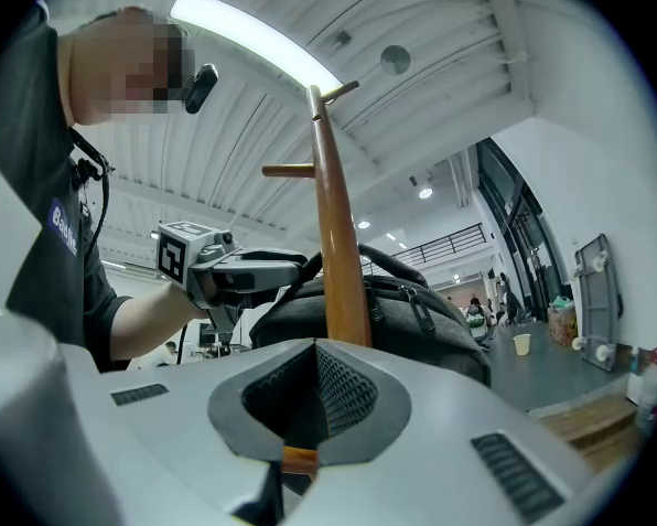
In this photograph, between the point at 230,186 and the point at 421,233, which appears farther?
the point at 421,233

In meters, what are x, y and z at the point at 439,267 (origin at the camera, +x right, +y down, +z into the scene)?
(4.064, 0.165, 5.532)

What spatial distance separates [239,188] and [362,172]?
1.56 meters

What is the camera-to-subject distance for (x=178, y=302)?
0.598ft

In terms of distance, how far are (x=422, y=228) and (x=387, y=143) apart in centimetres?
524.1

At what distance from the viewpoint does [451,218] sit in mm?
5225

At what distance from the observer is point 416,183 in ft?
14.74

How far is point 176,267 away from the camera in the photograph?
15.4 cm

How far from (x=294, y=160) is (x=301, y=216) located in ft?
3.56

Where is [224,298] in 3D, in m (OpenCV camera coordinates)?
(-0.138, 0.047, 0.195)

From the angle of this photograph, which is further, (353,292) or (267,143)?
(267,143)

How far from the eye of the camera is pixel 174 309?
0.596 feet

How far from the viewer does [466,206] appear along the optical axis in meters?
4.85

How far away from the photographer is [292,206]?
2.43 m

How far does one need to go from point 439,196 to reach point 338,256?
7.03 meters

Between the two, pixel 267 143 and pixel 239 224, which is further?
pixel 239 224

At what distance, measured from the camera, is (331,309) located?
0.12 metres

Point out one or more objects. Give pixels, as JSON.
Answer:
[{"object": "pole", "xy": [336, 226]}]
